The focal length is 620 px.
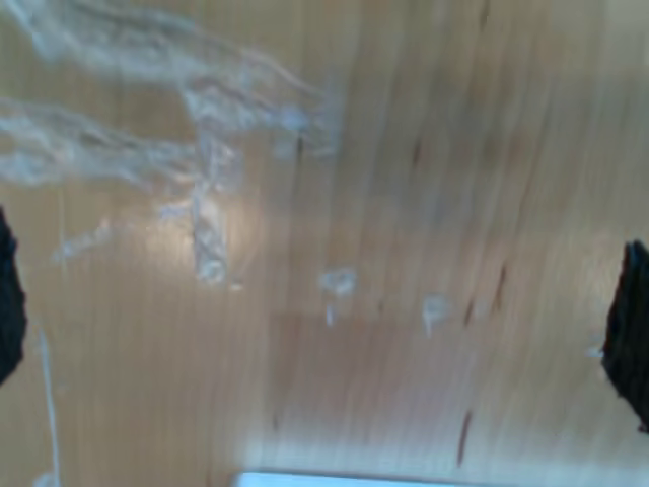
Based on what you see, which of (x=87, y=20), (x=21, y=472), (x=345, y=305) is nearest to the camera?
(x=87, y=20)

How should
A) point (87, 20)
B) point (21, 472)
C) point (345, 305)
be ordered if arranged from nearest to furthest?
point (87, 20), point (345, 305), point (21, 472)

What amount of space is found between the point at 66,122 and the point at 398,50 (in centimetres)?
5.6

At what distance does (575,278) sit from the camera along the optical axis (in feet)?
0.378

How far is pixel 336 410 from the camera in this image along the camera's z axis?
0.439 ft

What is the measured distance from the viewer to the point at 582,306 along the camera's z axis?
11.8cm

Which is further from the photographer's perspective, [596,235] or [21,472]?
[21,472]

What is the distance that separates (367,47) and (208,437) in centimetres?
9.2

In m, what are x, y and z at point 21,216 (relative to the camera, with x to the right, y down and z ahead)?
(-0.056, -0.004, 0.113)

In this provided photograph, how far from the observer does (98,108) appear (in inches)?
4.02

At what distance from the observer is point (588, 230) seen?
11.0 centimetres

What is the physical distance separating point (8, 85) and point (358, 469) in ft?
0.347

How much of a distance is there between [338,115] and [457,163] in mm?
22

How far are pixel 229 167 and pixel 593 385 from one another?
0.280ft

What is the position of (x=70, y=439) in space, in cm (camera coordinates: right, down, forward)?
(-5.9, 4.5, 14.1)

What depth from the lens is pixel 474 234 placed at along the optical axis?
0.365 feet

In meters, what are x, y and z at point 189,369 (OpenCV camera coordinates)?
(-0.030, 0.027, 0.130)

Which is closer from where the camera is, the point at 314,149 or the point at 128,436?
the point at 314,149

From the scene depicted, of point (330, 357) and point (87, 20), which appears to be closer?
point (87, 20)

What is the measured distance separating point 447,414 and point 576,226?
1.95 inches

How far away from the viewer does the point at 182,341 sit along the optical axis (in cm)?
12.6

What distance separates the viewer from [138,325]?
0.124 m

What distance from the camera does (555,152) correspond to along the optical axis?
0.103 meters
